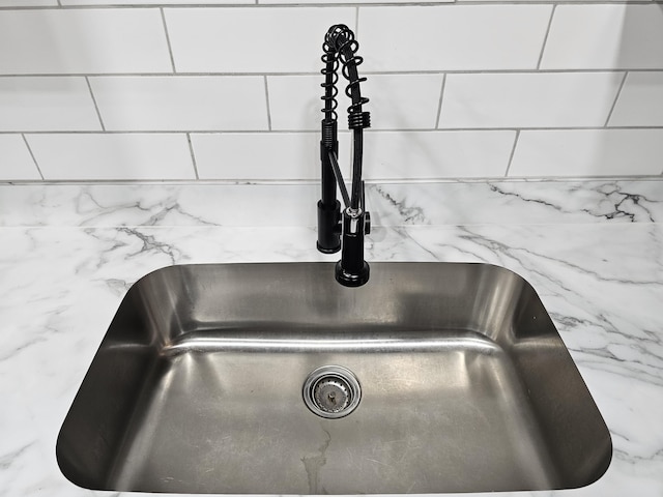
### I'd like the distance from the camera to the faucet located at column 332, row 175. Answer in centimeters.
103.9 cm, roughly.

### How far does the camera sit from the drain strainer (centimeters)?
That's 118.6 cm.

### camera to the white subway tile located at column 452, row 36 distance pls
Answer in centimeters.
108.0 cm.

